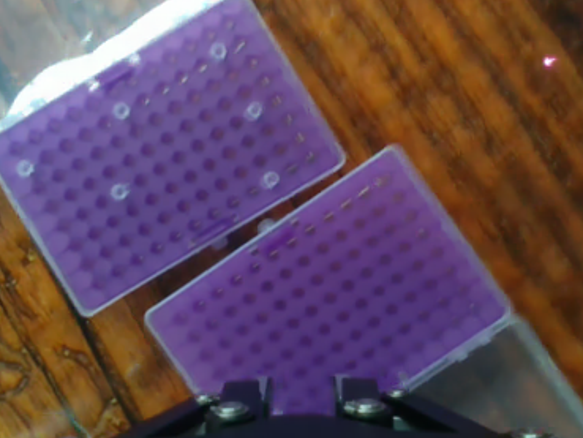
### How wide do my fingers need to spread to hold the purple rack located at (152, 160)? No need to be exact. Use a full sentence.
Side to side, the width of the purple rack located at (152, 160) is about 80 mm.

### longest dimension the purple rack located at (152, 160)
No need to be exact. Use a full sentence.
At full length, the purple rack located at (152, 160) measures close to 123 mm.

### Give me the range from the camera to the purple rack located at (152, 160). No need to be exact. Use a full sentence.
The purple rack located at (152, 160) lies at roughly 283 mm from the camera.

